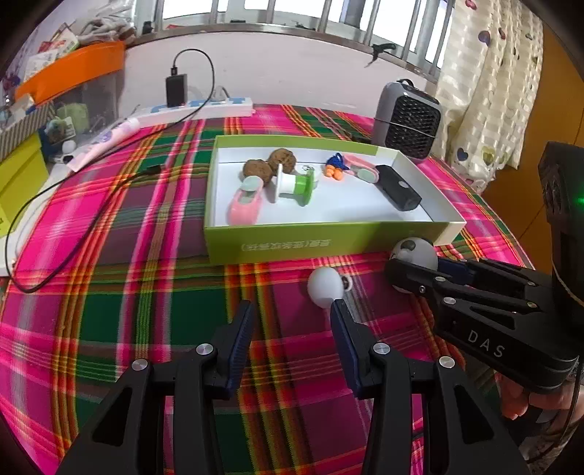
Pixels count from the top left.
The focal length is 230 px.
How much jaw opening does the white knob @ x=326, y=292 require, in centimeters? Roughly 2.5 centimeters
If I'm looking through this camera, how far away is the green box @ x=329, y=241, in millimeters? Roughly 153 millimeters
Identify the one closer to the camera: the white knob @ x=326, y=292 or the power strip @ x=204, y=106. The white knob
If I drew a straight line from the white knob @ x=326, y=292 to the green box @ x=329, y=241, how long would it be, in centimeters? Roughly 3.9 centimeters
